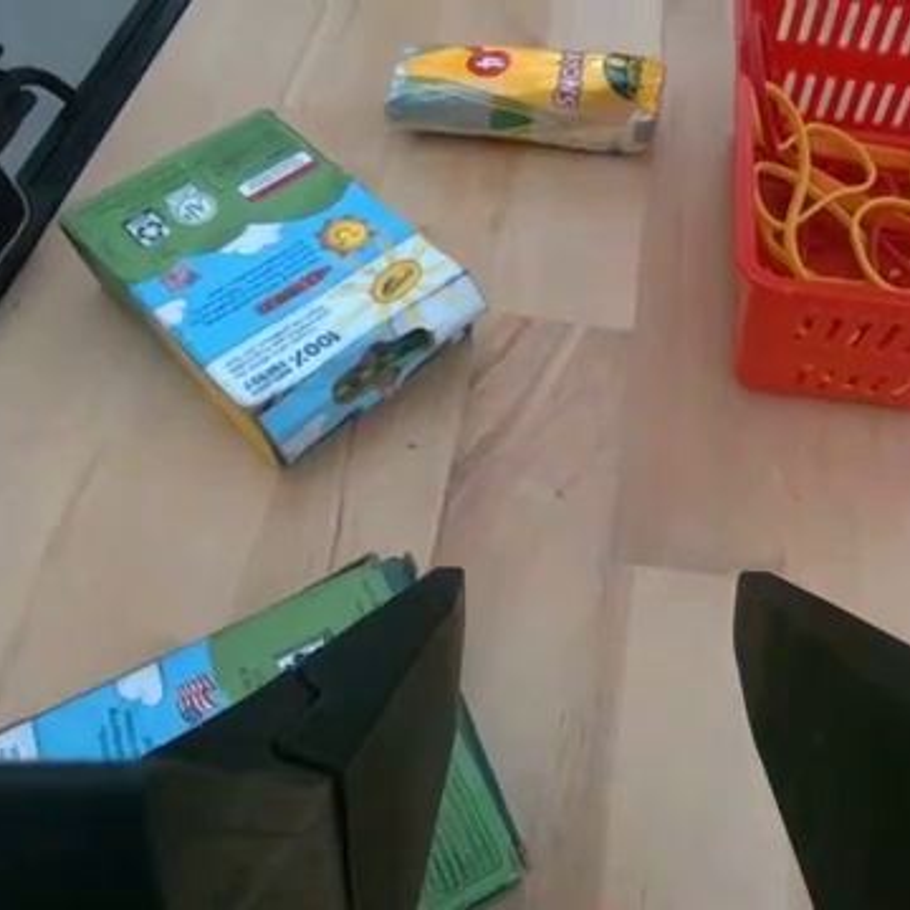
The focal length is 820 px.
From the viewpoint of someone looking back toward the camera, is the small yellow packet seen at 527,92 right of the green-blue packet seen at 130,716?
no

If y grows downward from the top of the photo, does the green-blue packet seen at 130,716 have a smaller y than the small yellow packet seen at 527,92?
no

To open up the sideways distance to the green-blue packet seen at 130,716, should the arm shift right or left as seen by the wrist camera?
right

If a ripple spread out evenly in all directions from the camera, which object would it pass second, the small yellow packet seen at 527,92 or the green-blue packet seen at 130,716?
the small yellow packet

